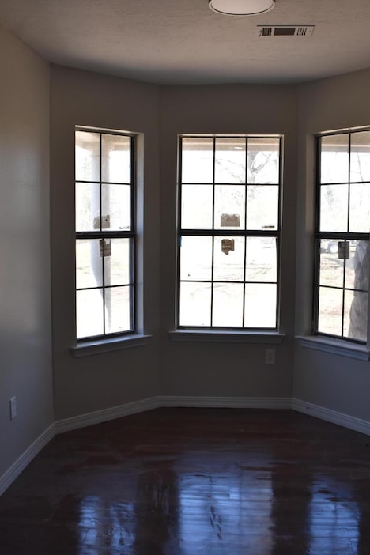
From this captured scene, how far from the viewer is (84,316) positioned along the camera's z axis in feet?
15.0

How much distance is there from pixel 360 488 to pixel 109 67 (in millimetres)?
3281

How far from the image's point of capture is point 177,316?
5.00 metres

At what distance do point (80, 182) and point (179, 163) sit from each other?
89 cm

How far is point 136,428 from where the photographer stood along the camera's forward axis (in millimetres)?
4494

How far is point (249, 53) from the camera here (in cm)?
388

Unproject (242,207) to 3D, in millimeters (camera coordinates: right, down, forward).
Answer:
(478, -583, 4909)

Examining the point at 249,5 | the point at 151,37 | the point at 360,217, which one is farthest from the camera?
the point at 360,217

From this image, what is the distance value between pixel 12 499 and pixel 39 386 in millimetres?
900

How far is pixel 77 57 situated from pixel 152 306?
199 cm

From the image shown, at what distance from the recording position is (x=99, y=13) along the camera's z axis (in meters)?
3.17

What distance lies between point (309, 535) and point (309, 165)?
9.29ft

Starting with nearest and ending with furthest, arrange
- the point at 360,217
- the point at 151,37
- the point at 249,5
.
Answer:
the point at 249,5 < the point at 151,37 < the point at 360,217

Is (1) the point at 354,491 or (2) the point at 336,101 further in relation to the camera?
(2) the point at 336,101

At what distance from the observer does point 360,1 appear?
2.93m

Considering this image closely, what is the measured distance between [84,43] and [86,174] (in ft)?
3.47

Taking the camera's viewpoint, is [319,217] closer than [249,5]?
No

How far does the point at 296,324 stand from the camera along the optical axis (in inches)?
192

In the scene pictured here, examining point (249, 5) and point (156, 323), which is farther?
point (156, 323)

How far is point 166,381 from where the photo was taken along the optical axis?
16.4ft

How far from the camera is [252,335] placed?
4.86 meters

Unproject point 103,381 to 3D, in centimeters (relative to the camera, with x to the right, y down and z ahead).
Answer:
(-63, 81, 464)

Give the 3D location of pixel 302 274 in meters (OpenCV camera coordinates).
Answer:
(0.96, -0.02, 4.81)
